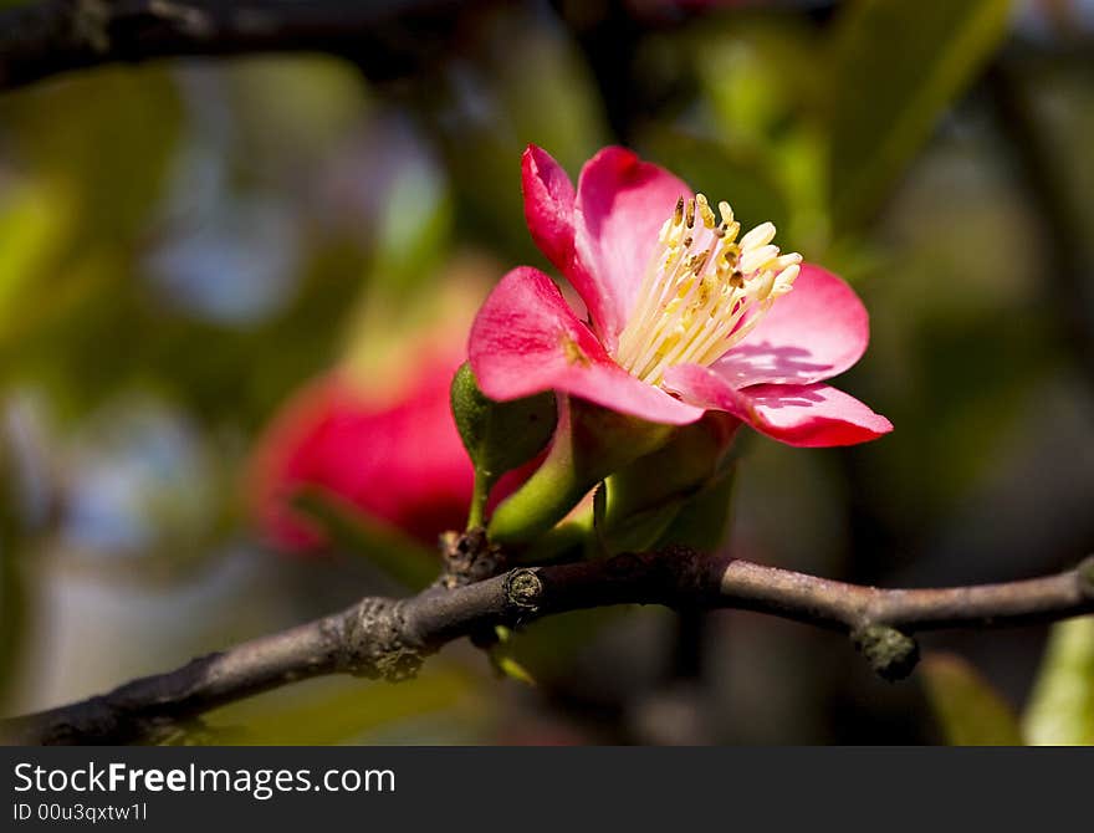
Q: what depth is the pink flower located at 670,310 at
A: 195 mm
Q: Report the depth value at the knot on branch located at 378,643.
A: 185 mm
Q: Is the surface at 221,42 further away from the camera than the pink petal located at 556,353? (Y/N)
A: Y
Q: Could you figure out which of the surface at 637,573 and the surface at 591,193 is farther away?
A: The surface at 591,193
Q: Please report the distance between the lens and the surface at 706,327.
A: 197 mm
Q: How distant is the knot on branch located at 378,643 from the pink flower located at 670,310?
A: 40 mm
